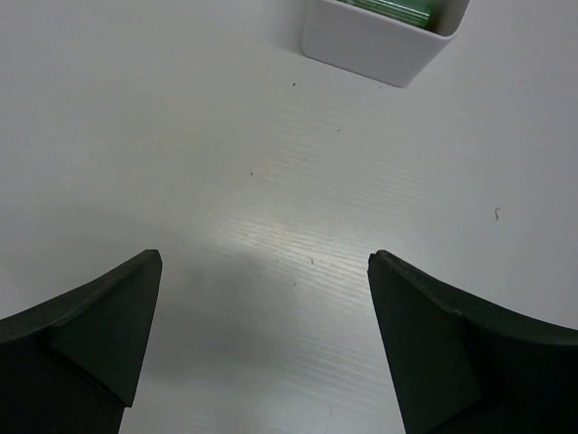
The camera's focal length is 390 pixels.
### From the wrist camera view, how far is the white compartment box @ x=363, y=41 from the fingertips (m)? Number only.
0.185

